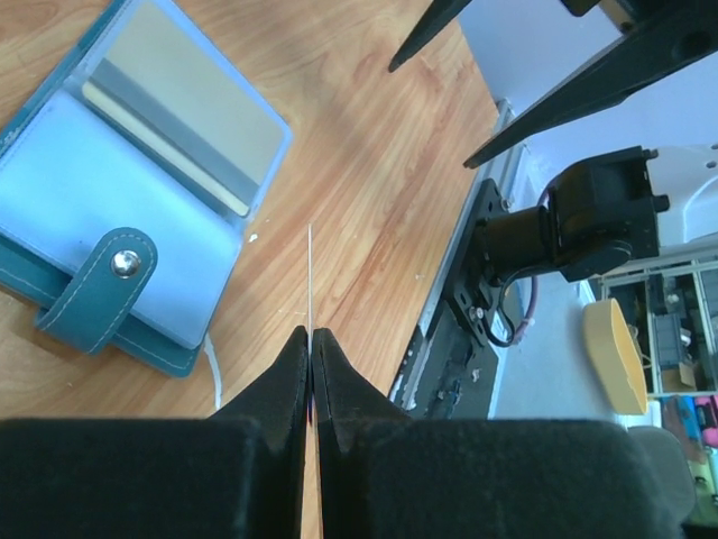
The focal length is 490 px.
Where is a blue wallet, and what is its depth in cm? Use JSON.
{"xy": [99, 210], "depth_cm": 17.9}
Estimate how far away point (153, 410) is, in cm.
19.0
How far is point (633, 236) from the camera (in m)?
0.36
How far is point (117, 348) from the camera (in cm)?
18.4
